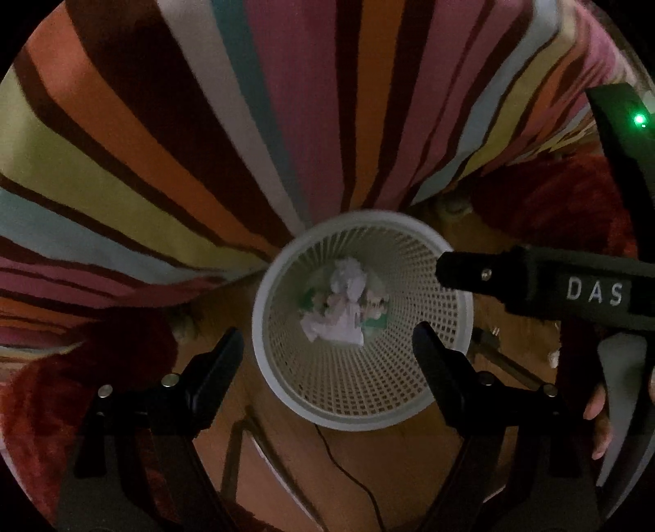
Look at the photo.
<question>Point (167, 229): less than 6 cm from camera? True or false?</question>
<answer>False.</answer>
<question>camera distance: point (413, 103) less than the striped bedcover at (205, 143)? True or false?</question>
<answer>False.</answer>
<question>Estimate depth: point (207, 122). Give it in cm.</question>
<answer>7.2 cm.</answer>
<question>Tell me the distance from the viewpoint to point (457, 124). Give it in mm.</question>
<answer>134 mm.</answer>
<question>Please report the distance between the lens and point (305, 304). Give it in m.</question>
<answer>0.438 m.</answer>
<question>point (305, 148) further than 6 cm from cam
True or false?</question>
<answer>True.</answer>
